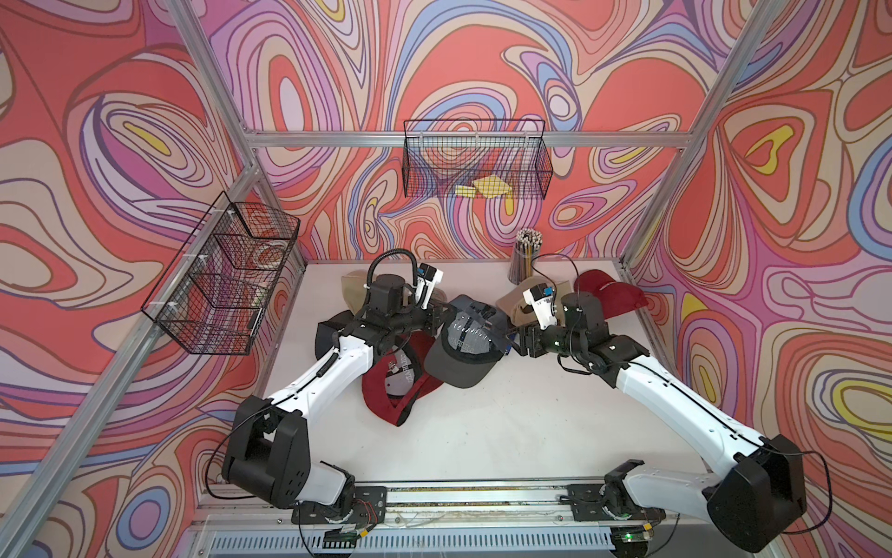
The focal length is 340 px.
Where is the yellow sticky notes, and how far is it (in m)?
(489, 185), 0.923 m
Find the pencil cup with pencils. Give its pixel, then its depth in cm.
(526, 251), 104.6 cm
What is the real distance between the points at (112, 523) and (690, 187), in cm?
146.6
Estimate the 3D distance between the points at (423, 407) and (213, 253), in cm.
61.6
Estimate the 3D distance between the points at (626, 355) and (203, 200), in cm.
92.8
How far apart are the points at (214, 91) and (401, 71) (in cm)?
43.7
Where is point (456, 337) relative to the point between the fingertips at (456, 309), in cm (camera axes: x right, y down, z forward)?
0.3, 8.3, 12.5
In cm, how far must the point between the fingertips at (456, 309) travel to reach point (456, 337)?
15.0
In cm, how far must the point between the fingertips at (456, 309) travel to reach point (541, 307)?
19.9
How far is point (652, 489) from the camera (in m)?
0.58
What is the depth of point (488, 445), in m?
0.84
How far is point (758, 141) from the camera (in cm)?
73.1
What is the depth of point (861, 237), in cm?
55.1
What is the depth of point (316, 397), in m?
0.47
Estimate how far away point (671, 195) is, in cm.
102.6
